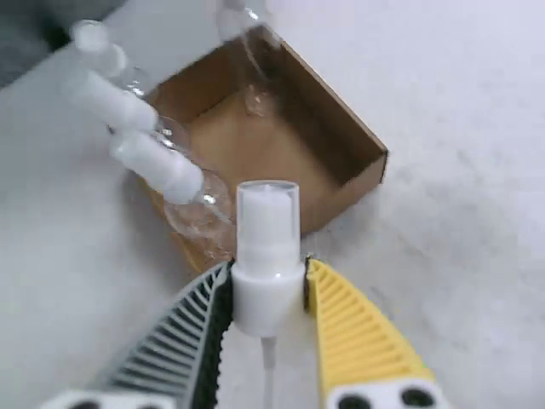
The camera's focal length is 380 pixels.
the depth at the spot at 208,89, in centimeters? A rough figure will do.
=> 33 centimeters
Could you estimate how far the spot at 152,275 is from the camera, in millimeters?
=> 294 millimeters
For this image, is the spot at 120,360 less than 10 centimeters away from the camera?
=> yes
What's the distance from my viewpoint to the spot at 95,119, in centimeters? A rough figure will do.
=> 36 centimeters
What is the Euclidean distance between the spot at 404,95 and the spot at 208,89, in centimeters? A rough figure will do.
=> 17 centimeters
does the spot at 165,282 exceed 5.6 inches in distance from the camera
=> yes
